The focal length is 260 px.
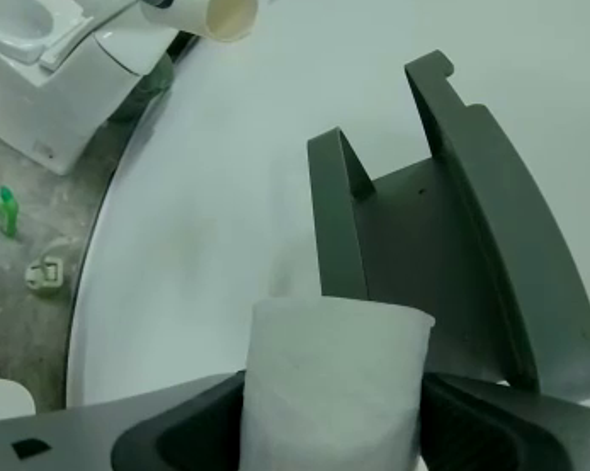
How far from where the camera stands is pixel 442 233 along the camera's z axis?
0.533 ft

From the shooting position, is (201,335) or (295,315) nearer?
(295,315)

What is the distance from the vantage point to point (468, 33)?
21.6cm

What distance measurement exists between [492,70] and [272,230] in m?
0.277

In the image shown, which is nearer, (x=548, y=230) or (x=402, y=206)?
(x=548, y=230)

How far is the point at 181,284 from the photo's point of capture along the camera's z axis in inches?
13.39

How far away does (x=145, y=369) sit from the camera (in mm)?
331

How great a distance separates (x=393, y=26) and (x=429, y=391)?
1.454 feet

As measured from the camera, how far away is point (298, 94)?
14.07 inches

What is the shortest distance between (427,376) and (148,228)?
0.533 m

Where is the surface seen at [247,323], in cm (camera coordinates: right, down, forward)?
(-4.7, 8.6, 24.2)

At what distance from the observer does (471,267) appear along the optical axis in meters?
0.142

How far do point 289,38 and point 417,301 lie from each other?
602mm

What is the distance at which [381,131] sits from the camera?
0.772 ft

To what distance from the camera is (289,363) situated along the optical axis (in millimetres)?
83

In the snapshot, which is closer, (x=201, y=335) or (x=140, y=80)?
(x=201, y=335)

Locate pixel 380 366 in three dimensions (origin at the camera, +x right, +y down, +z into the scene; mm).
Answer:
(28, 44, 77)

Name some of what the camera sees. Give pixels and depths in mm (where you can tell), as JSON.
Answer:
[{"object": "dark holder", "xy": [448, 232], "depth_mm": 161}, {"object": "small green bottle", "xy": [7, 213]}]
